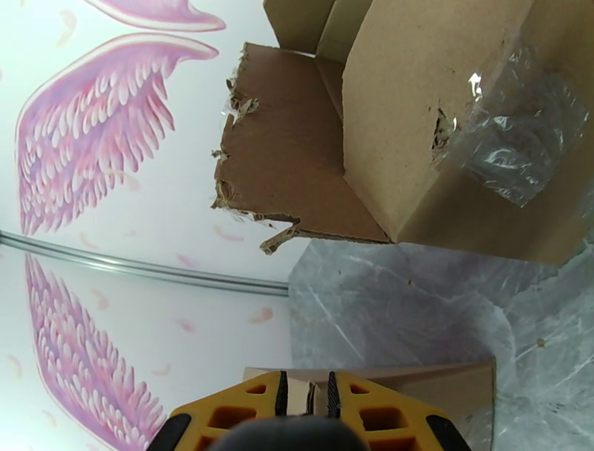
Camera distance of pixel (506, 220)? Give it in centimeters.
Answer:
Looks like 11.4 cm.
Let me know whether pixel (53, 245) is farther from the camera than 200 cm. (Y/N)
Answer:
N.
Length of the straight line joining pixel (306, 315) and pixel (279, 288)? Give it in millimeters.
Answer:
Best guess: 206 mm.
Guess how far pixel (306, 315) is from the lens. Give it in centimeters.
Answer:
Pixel (306, 315) sits about 64.1 cm away.
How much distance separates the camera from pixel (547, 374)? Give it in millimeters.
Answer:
Estimated at 150 mm.
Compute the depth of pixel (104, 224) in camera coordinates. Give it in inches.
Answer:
About 24.0 in from the camera.
